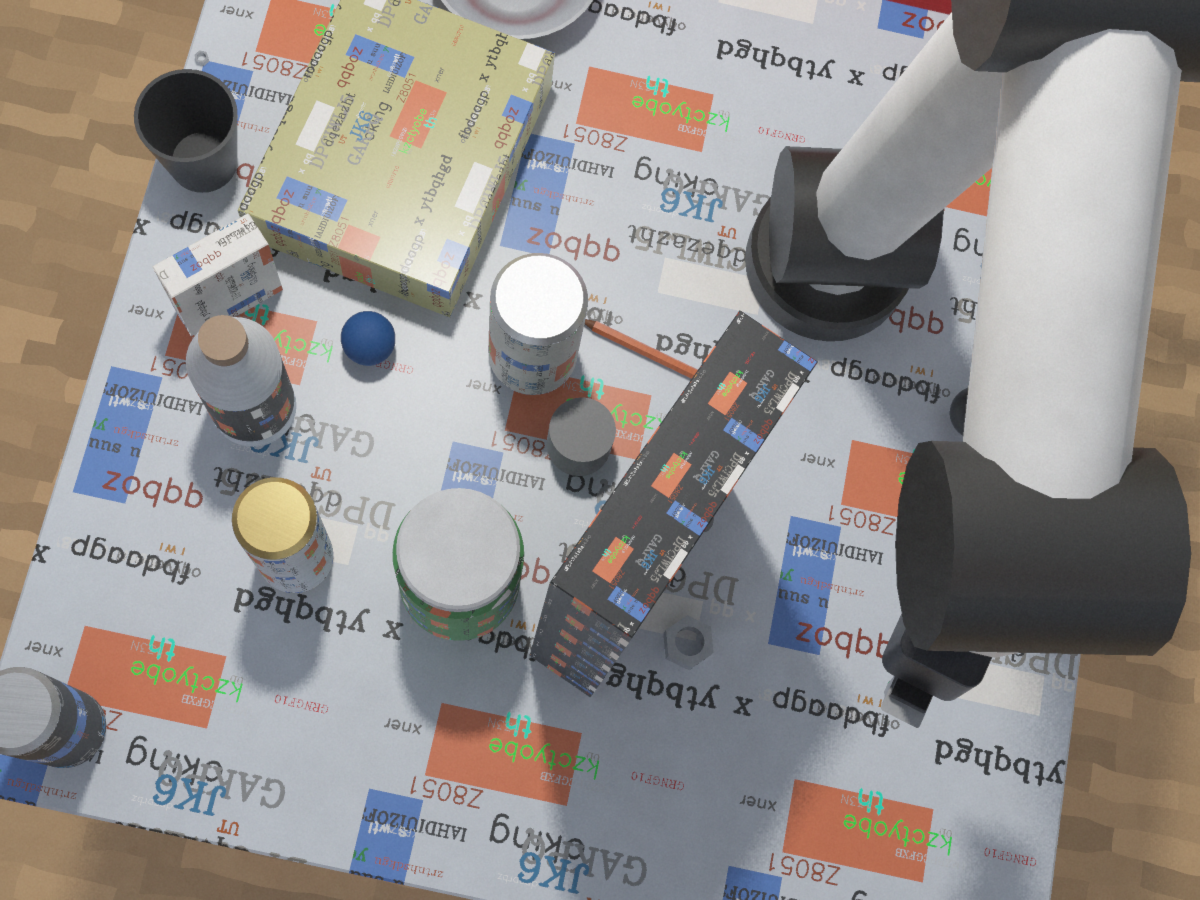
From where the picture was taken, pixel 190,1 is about 2137 mm away.
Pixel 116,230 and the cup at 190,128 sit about 920 mm from each other.
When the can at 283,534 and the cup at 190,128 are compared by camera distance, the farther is the cup.
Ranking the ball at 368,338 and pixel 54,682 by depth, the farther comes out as the ball at 368,338.
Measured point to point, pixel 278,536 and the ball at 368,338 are 195 mm apart.
